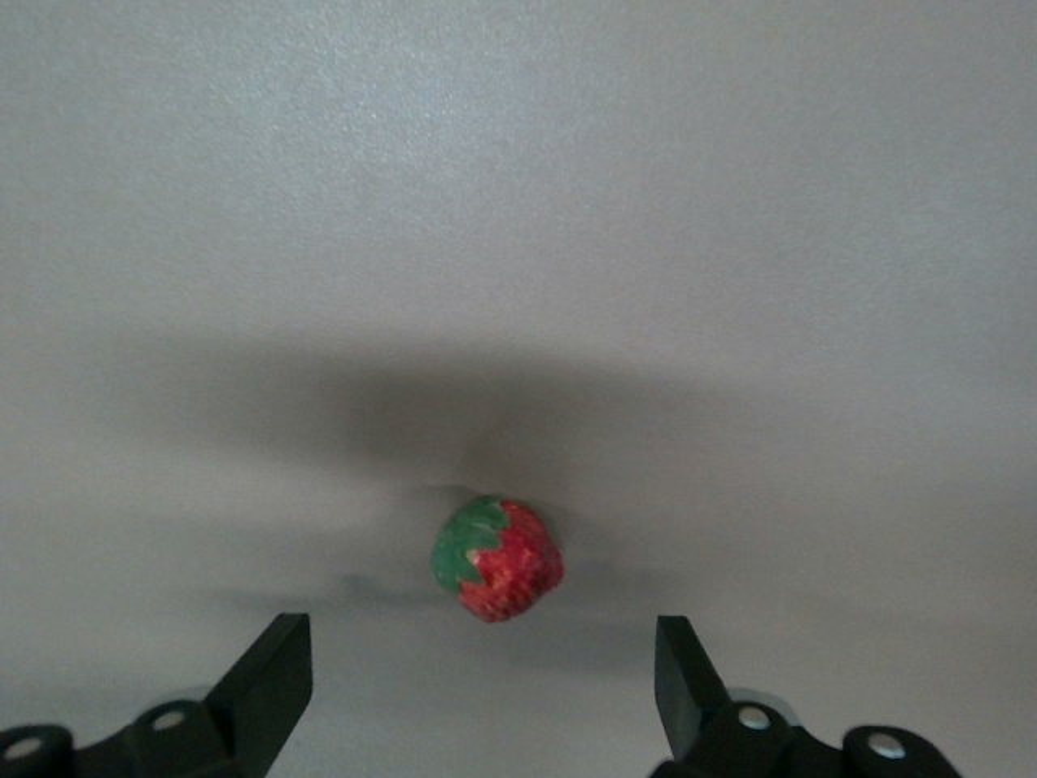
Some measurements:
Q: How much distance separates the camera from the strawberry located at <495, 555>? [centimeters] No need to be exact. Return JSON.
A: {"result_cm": 16}
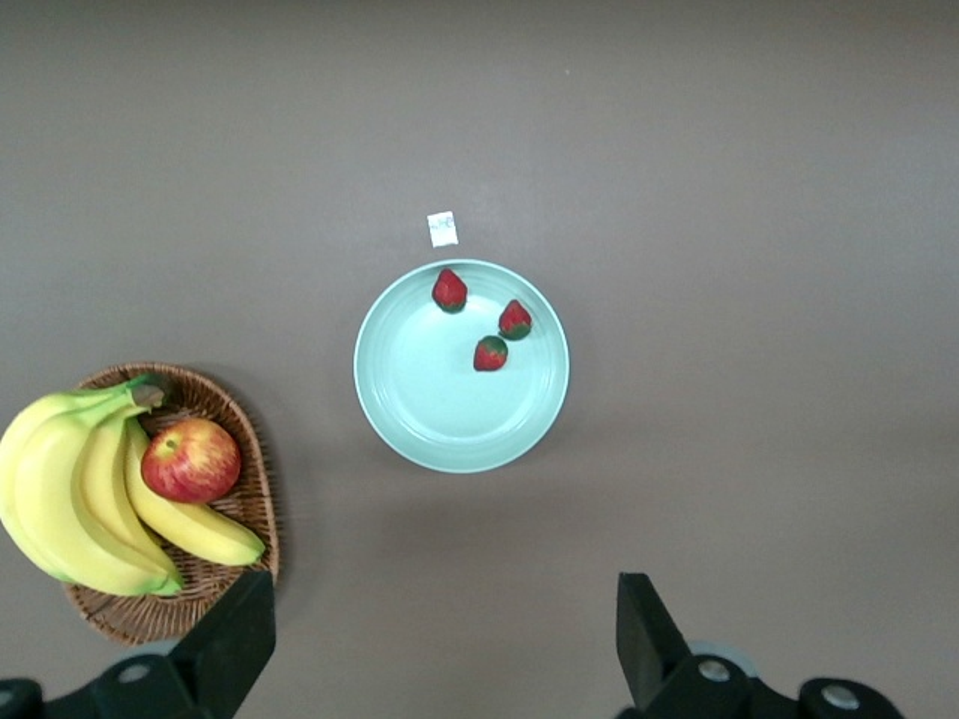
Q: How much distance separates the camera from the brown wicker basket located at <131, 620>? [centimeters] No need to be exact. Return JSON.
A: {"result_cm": 55}
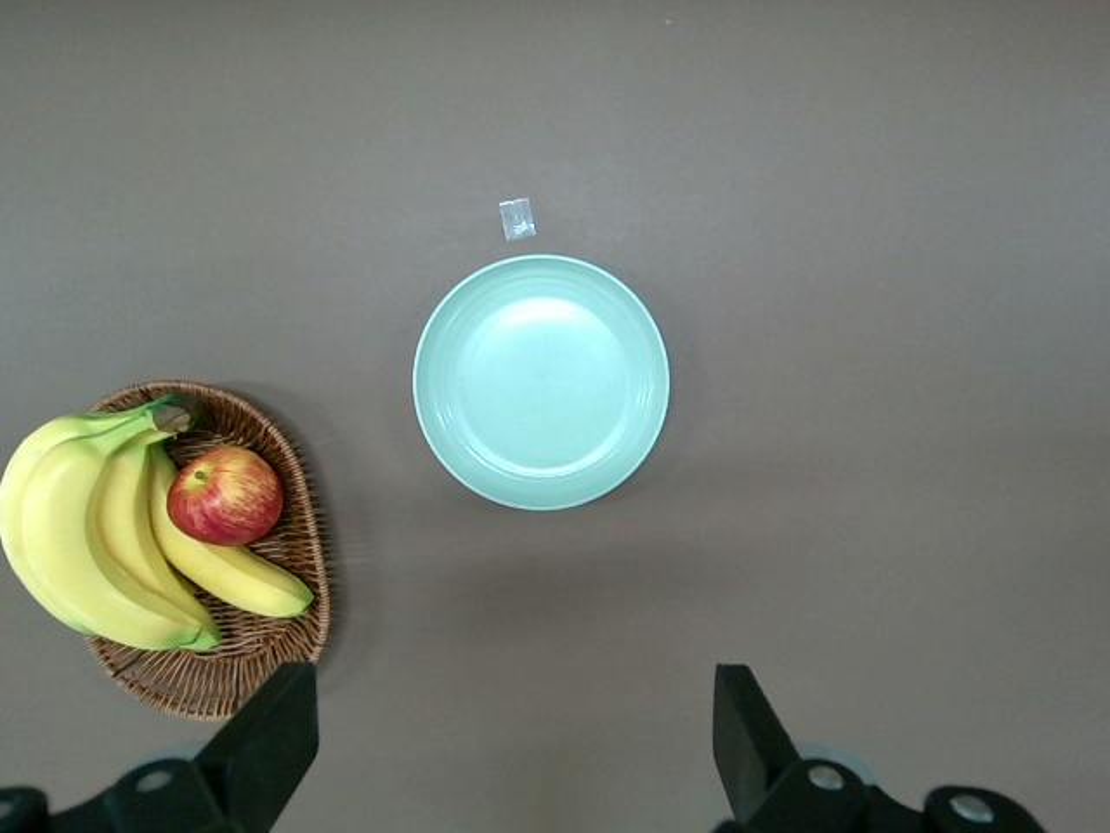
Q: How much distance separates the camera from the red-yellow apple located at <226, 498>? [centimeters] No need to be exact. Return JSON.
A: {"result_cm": 49}
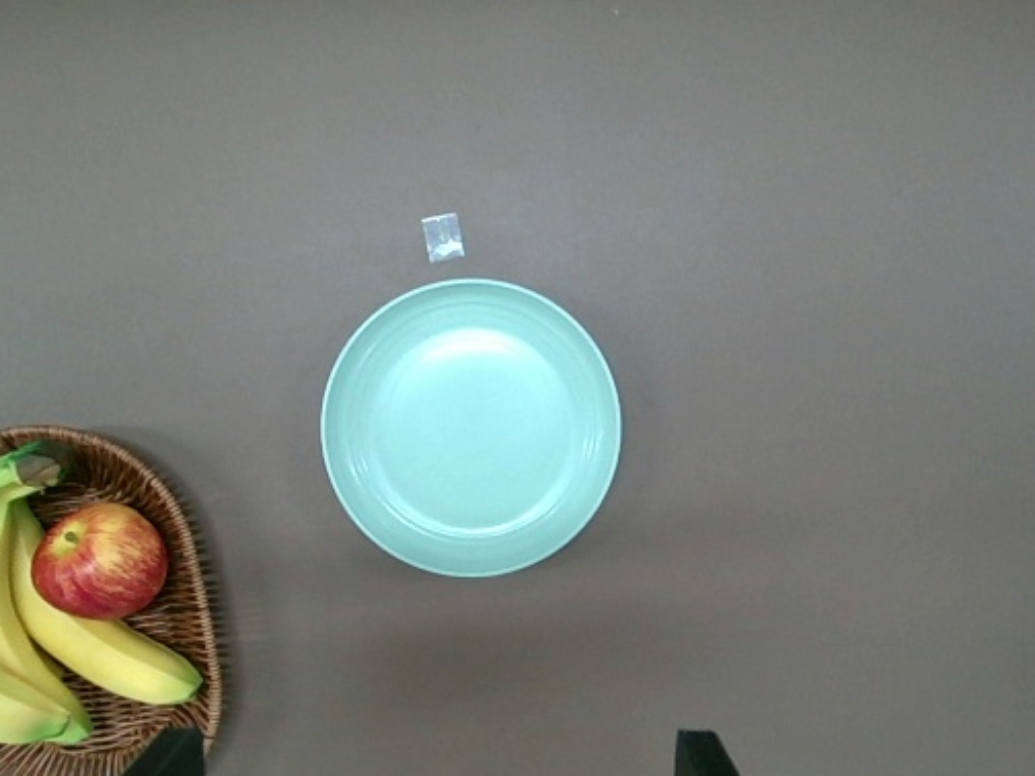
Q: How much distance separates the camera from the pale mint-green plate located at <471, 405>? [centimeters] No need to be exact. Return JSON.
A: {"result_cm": 54}
